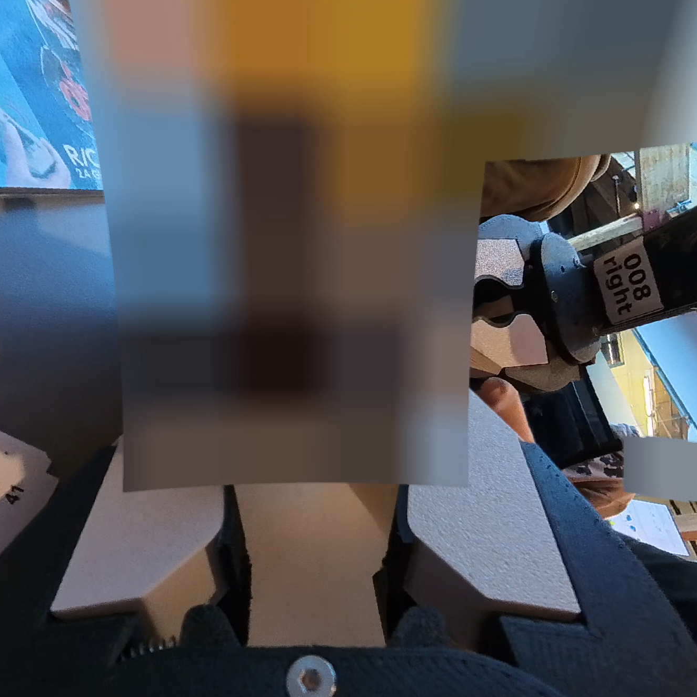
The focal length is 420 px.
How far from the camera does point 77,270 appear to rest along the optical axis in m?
0.123

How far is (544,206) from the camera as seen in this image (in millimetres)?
995

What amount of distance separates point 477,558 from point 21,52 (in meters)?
0.178

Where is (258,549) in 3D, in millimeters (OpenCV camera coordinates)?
(-34, 77, 150)

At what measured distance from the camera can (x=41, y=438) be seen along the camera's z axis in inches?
3.80

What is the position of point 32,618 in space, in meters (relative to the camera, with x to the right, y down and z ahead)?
(-0.045, 0.039, 0.054)

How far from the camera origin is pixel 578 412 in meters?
1.645

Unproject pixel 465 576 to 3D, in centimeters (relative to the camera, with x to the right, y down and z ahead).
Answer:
(1.8, 3.6, 6.3)

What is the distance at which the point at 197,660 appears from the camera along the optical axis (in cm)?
4.7

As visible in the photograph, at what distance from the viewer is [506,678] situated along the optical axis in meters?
0.048

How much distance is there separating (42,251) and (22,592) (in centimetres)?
9.3

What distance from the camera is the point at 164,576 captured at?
6.1 centimetres

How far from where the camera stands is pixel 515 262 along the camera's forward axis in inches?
8.74

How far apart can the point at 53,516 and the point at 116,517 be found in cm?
1.1

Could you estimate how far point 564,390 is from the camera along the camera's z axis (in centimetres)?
177.1
